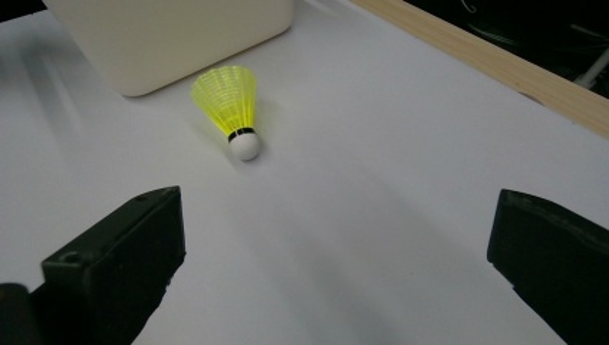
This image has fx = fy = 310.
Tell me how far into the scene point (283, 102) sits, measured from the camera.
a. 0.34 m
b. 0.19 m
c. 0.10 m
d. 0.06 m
a
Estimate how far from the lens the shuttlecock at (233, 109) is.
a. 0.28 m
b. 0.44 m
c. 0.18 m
a
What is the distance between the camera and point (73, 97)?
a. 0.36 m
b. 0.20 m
a
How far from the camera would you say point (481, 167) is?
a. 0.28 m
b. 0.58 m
a
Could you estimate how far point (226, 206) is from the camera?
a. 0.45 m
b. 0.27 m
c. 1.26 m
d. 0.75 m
b
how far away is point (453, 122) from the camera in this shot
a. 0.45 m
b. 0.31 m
b
